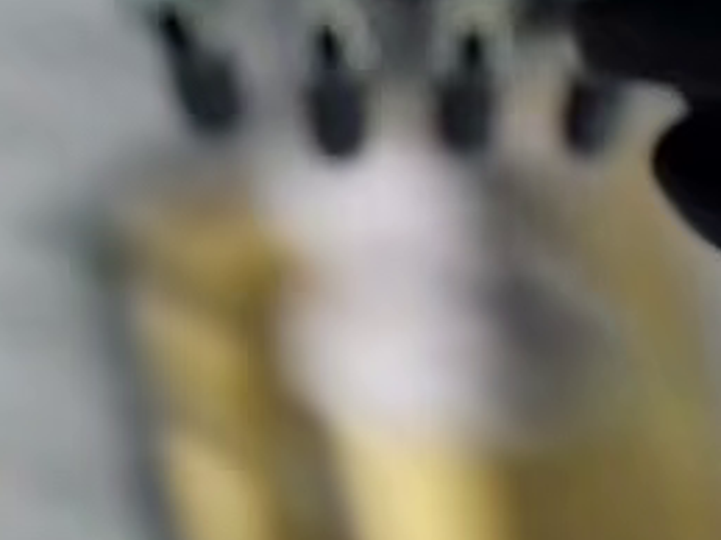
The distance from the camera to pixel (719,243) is 7.5 centimeters.
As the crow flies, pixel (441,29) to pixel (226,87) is 4.6 centimeters.
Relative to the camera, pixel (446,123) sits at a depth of 19.8 centimeters.
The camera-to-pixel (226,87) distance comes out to 17.4 centimeters.
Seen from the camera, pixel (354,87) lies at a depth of 17.5 centimeters.
